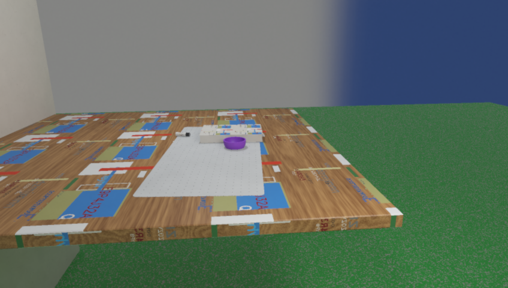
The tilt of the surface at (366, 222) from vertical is 0°.
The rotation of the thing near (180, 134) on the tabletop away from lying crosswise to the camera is 9°.
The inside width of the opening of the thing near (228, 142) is 2.5 inches.
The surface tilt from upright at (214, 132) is 89°.
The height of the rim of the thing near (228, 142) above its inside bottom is 0.9 inches.
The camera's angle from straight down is 73°.
